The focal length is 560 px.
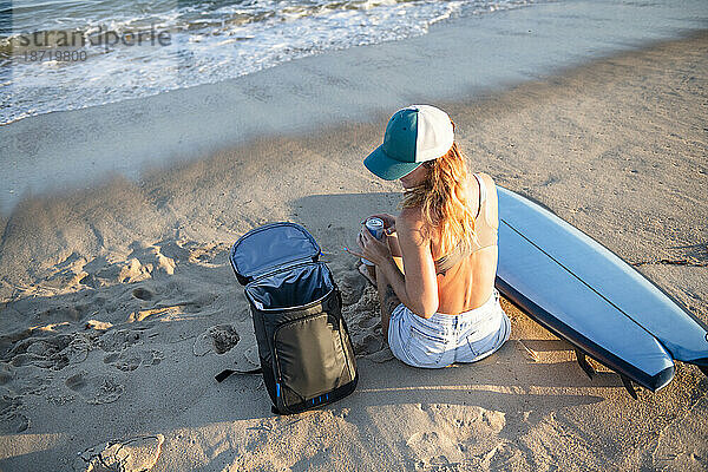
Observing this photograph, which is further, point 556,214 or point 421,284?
point 556,214

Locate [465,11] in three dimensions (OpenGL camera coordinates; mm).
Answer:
(1992, 4015, -10031)

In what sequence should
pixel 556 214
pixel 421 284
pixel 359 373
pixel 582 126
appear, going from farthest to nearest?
1. pixel 582 126
2. pixel 556 214
3. pixel 359 373
4. pixel 421 284

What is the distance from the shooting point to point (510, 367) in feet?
10.5

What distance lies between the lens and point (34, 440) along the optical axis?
114 inches

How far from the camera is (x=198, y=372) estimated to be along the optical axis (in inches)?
130

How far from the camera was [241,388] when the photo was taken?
3.17 meters

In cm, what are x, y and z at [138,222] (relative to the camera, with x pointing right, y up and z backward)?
(-188, 12, -491)

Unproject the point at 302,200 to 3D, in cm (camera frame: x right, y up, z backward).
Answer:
(-46, 32, -507)

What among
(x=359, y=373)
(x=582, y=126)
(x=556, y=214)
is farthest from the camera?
(x=582, y=126)

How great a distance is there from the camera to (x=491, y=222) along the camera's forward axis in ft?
8.79

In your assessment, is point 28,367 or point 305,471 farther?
point 28,367

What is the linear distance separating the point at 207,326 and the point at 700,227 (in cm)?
368

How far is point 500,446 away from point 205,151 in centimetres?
433

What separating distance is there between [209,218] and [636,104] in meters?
4.80

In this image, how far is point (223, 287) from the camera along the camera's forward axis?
4.02 metres

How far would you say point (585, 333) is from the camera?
124 inches

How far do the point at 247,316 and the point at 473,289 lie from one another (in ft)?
5.25

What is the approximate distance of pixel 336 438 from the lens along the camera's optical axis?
2881mm

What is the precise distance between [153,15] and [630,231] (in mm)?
9642

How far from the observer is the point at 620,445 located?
109 inches

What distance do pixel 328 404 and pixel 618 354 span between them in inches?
61.6

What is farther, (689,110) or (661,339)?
(689,110)
